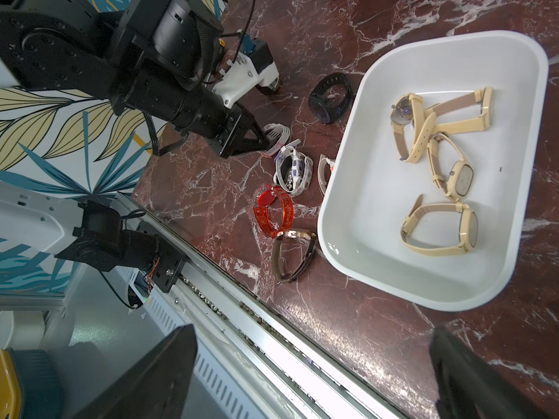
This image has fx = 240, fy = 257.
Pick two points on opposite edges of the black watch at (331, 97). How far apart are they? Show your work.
True size ≈ 7.9 cm
Edges: (316, 117), (346, 78)
Size in pixels = √((346 - 316)² + (117 - 78)²) = 49 px
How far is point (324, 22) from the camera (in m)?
0.459
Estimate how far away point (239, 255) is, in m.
0.388
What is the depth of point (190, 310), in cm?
39.7
